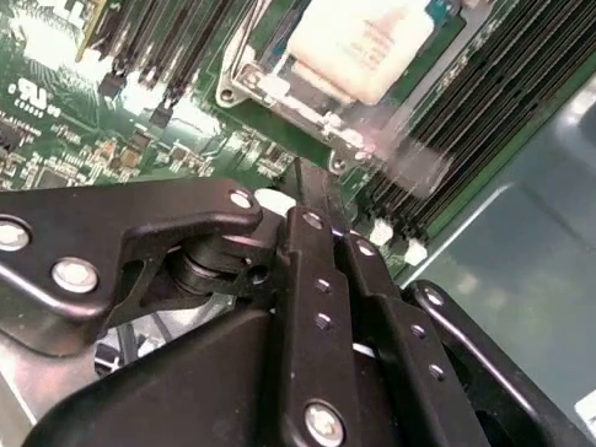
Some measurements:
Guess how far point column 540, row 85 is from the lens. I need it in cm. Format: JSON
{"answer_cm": 20.0}
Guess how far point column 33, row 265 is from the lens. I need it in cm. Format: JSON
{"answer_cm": 6.5}
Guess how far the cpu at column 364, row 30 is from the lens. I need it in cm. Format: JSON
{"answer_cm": 17.6}
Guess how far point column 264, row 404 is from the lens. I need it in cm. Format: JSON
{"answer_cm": 6.7}
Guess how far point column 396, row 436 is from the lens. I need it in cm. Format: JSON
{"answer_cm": 7.7}
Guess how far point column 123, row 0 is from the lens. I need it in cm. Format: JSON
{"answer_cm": 16.4}
